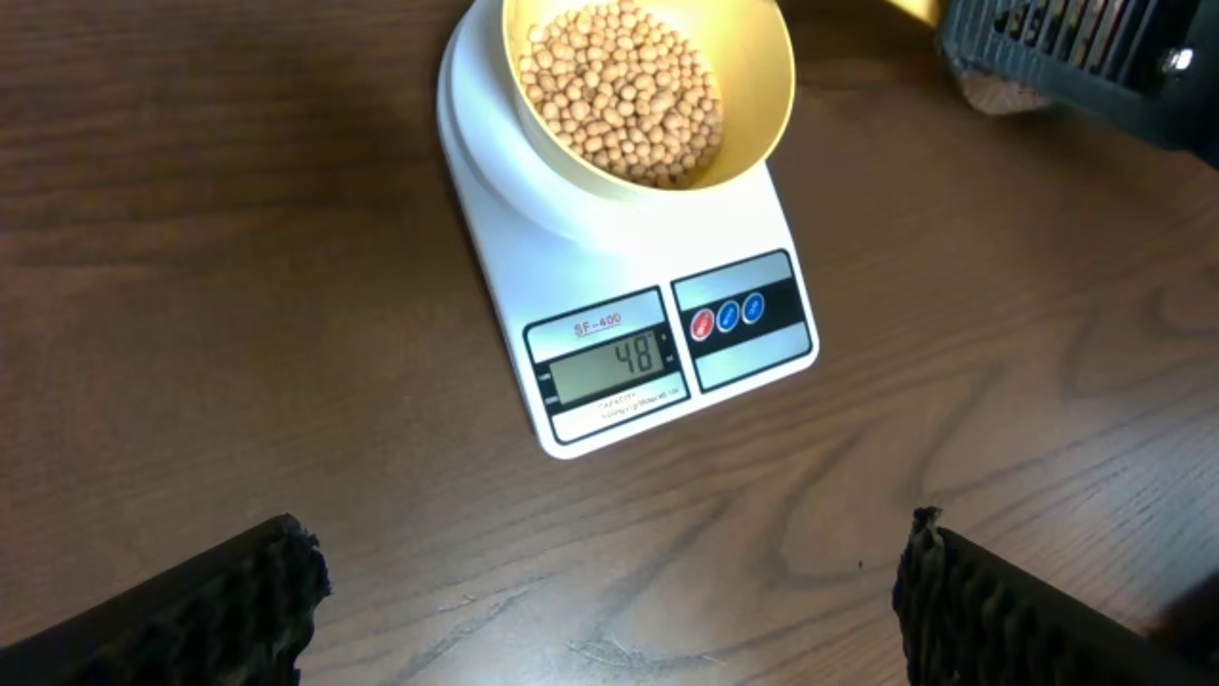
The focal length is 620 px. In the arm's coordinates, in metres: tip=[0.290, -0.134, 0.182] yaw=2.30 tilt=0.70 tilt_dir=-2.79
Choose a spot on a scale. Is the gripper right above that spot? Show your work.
Scale: at (650, 294)
Spot straight below the gripper: (484, 495)
Error right in the image ≈ 0.068 m
Error up in the image ≈ 0.091 m
Image right, in the arm's axes = (cos(yaw), sin(yaw)) = (cos(2.30), sin(2.30)) = (-0.666, 0.746)
Image up, in the arm's axes = (-sin(yaw), cos(yaw)) = (-0.746, -0.666)
Move = error right · image right + error up · image up = 0.068 · (-0.666, 0.746) + 0.091 · (-0.746, -0.666) = (-0.113, -0.010) m
Goal = tip + move = (0.290, -0.134) + (-0.113, -0.010) = (0.177, -0.144) m
Distance to move = √((-0.113)² + (-0.010)²) = 0.113 m
Lined up (within 0.02 m)? 0.113 ≥ 0.02, so no
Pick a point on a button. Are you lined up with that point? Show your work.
Button: at (755, 303)
Spot straight below the gripper: (484, 495)
Error right in the image ≈ 0.123 m
Error up in the image ≈ 0.091 m
Image right, in the arm's axes = (cos(yaw), sin(yaw)) = (cos(2.30), sin(2.30)) = (-0.666, 0.746)
Image up, in the arm's axes = (-sin(yaw), cos(yaw)) = (-0.746, -0.666)
Move = error right · image right + error up · image up = 0.123 · (-0.666, 0.746) + 0.091 · (-0.746, -0.666) = (-0.150, 0.031) m
Goal = tip + move = (0.290, -0.134) + (-0.150, 0.031) = (0.140, -0.103) m
Distance to move = √((-0.150)² + 0.031²) = 0.153 m
Lined up (within 0.02 m)? 0.153 ≥ 0.02, so no
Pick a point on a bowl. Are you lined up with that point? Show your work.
Bowl: at (755, 94)
Spot straight below the gripper: (484, 495)
Error right in the image ≈ 0.099 m
Error up in the image ≈ 0.172 m
Image right, in the arm's axes = (cos(yaw), sin(yaw)) = (cos(2.30), sin(2.30)) = (-0.666, 0.746)
Image up, in the arm's axes = (-sin(yaw), cos(yaw)) = (-0.746, -0.666)
Move = error right · image right + error up · image up = 0.099 · (-0.666, 0.746) + 0.172 · (-0.746, -0.666) = (-0.194, -0.041) m
Goal = tip + move = (0.290, -0.134) + (-0.194, -0.041) = (0.096, -0.175) m
Distance to move = √((-0.194)² + (-0.041)²) = 0.198 m
Lined up (within 0.02 m)? 0.198 ≥ 0.02, so no
